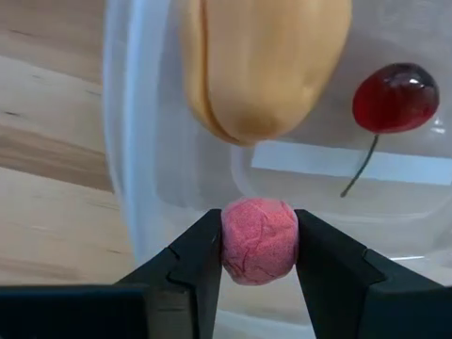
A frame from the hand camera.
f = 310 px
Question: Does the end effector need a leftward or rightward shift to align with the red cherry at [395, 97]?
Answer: right

